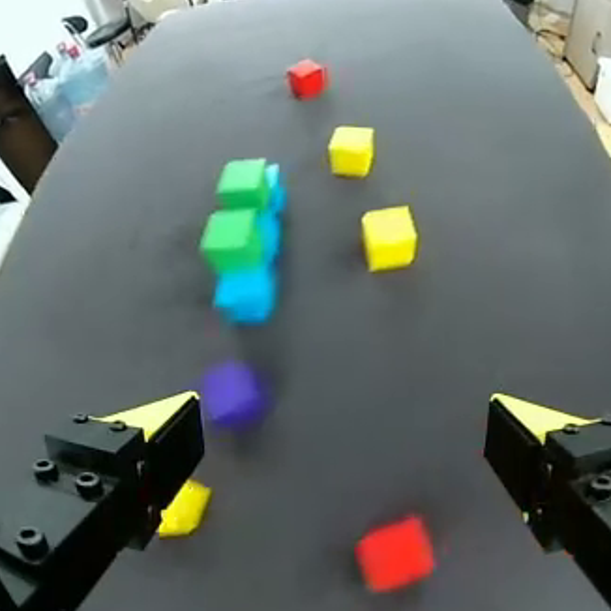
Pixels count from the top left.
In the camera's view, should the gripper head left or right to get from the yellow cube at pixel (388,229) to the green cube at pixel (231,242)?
Left
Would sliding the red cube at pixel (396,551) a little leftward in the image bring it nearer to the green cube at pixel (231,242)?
Yes
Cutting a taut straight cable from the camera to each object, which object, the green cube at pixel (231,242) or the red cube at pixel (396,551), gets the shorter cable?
The red cube
